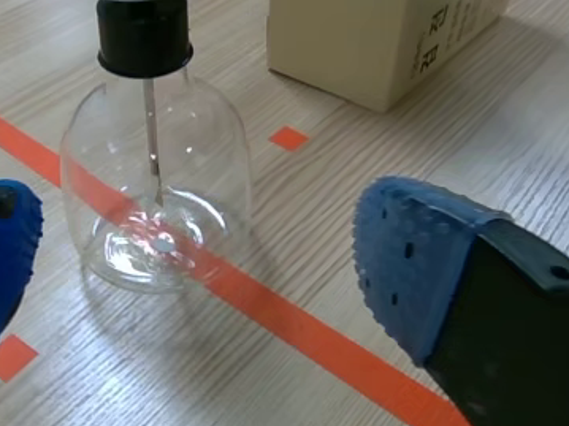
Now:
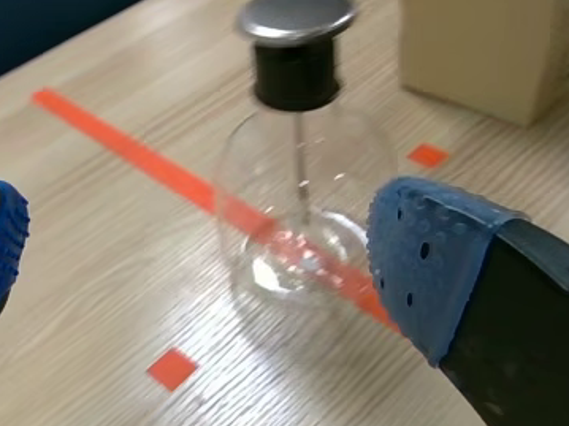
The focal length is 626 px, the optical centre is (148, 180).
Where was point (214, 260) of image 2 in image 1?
[64, 241]
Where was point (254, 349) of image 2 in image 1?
[99, 334]
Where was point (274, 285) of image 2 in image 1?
[127, 267]
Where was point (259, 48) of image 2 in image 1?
[102, 4]
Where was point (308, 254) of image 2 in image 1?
[163, 235]
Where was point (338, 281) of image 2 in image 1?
[191, 263]
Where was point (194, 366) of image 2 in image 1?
[34, 353]
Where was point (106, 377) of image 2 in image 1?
out of view
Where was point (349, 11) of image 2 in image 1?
out of view
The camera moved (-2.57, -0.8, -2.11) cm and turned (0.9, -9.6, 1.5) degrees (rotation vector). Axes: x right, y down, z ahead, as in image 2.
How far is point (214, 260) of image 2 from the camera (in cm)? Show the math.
Same point in image 1: (64, 241)
Lens distortion: small
Corrected for the turn = (64, 241) rotated by (-0.9, 9.6, -1.5) degrees = (171, 251)
Parallax in x = 171 - 214 = -43 px
Pixels from centre = 171 - 148 = 23 px
Depth = (focal length * move right - pixels from centre * move ahead) / parallax = (626 * (-2.57) - 23 * (-2.11)) / (-43) = (-1608.82 - (-48.53)) / (-43) = -1560.29 / (-43) = 36.3 cm
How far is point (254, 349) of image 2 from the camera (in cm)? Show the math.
Same point in image 1: (99, 334)
Lens distortion: small
Corrected for the turn = (99, 334) rotated by (-0.9, 9.6, -1.5) degrees = (208, 345)
Parallax in x = 208 - 254 = -46 px
Pixels from centre = 208 - 148 = 60 px
Depth = (focal length * move right - pixels from centre * move ahead) / parallax = (626 * (-2.57) - 60 * (-2.11)) / (-46) = (-1608.82 - (-126.6)) / (-46) = -1482.22 / (-46) = 32.2 cm
